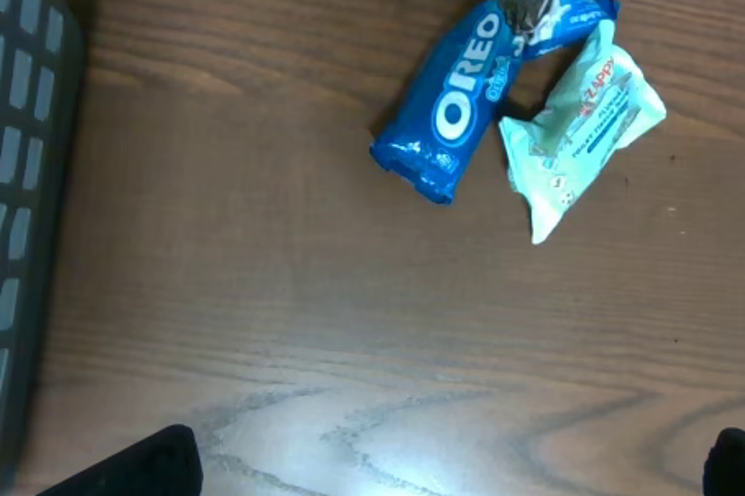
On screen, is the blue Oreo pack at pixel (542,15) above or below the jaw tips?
The blue Oreo pack at pixel (542,15) appears above the jaw tips in the picture.

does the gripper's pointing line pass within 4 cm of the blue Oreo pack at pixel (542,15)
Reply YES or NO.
NO

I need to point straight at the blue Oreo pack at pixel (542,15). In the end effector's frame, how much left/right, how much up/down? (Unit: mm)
Go 55 mm to the right and 68 mm up.

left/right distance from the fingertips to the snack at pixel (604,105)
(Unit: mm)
It comes to 93 mm to the right.

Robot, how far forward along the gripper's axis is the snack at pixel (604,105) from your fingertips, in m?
About 0.260 m.

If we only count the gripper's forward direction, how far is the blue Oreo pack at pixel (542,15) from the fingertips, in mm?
Still 281 mm.

